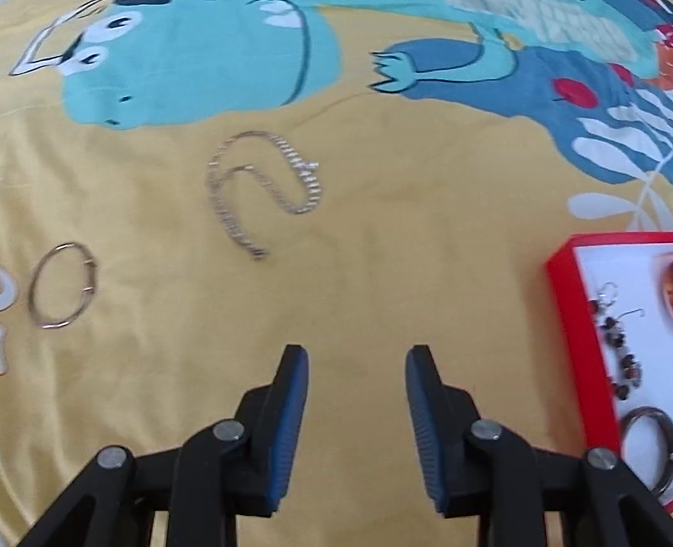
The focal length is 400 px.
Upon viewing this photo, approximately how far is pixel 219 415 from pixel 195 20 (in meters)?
0.442

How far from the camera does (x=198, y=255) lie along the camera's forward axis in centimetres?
25.4

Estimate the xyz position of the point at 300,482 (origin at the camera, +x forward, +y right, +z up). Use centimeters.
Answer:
(19.6, -2.1, -11.6)

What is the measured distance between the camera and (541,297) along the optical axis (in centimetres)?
24.6

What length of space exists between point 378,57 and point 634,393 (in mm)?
381

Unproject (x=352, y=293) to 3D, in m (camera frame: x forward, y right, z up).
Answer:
(0.248, 0.010, -0.013)

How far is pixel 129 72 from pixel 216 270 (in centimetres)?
27.2

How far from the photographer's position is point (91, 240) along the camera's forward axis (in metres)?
0.257

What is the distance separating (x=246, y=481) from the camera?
6.9cm

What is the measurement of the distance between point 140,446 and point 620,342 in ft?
1.081

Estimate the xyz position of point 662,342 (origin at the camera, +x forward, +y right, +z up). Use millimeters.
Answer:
(235, 262, -60)

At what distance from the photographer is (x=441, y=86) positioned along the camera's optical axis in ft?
1.105

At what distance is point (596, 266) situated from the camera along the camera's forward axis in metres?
0.260

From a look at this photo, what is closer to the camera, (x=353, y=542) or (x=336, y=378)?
(x=353, y=542)

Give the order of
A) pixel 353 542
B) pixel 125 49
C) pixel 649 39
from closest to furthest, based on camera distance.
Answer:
pixel 353 542
pixel 125 49
pixel 649 39

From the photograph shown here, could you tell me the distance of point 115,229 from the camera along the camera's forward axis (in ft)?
0.854

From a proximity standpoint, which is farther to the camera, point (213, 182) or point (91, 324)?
point (213, 182)

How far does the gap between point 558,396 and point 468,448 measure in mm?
188

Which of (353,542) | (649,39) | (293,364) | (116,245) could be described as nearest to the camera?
(293,364)

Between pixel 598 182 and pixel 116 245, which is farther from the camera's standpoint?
pixel 598 182

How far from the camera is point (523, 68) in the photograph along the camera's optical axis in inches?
14.41

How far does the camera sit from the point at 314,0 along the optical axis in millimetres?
412

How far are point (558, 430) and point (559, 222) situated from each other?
160 millimetres
